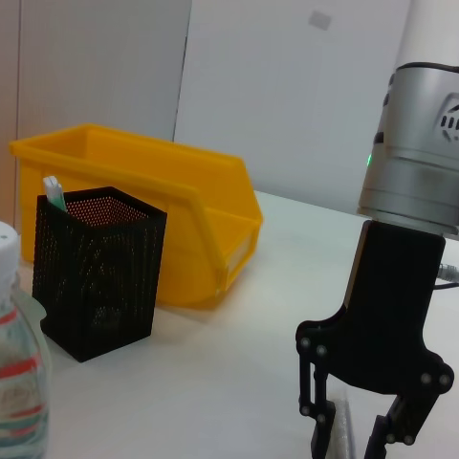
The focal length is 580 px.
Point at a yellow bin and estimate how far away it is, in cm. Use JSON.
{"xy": [196, 251], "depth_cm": 50.0}
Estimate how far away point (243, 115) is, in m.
0.928
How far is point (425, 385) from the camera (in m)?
0.296
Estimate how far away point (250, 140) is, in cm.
93.7
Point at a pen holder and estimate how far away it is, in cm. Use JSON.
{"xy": [97, 249], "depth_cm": 40.5}
